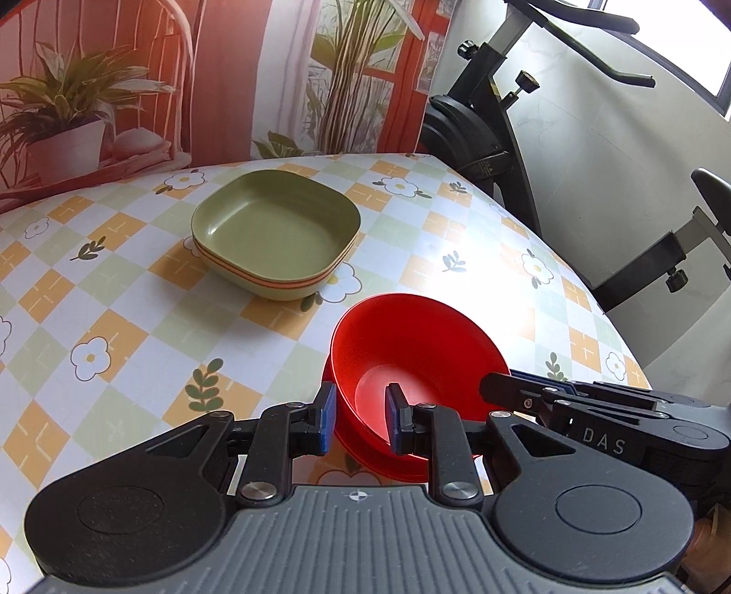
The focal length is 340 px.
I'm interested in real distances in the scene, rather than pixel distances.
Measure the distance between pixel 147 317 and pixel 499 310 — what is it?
357 mm

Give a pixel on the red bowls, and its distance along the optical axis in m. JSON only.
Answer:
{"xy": [411, 366], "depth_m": 0.215}

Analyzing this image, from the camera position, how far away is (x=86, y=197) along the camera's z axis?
334 mm

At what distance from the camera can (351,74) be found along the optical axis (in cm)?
54.1

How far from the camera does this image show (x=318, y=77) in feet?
1.70

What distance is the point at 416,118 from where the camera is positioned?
0.68 metres

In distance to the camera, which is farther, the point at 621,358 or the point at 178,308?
the point at 621,358

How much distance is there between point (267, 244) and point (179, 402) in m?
0.18

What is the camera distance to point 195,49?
356mm

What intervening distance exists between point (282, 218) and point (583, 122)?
2.962 feet

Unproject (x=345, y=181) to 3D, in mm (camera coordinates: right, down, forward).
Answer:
(-18, -180, 462)

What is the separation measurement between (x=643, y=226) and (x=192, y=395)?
104.9cm

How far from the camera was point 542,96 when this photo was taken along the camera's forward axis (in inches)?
29.77

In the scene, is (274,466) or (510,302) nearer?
(274,466)

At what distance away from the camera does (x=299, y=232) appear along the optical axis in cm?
35.1

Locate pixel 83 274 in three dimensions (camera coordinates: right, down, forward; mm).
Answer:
(-277, -34, 261)

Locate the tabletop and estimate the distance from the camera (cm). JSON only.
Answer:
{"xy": [114, 320], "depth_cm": 24.3}

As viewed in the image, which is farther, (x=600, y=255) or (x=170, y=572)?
(x=600, y=255)

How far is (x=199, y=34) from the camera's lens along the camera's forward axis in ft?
1.11
